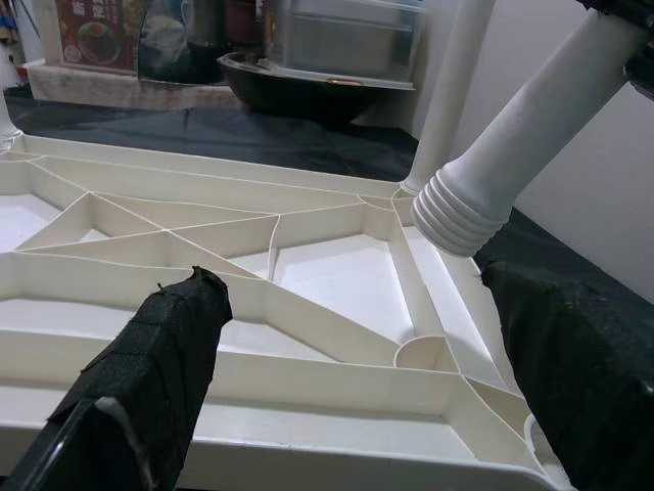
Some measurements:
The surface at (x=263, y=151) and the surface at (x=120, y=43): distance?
57.9 centimeters or so.
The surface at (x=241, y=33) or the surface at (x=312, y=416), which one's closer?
The surface at (x=312, y=416) is nearer.
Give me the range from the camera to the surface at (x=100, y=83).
About 92.4 centimeters.
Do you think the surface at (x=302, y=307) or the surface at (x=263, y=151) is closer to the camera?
Closer: the surface at (x=302, y=307)
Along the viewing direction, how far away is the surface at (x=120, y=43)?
Close to 92.8 centimeters.
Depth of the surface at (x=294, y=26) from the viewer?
It's about 71.6 centimeters away.
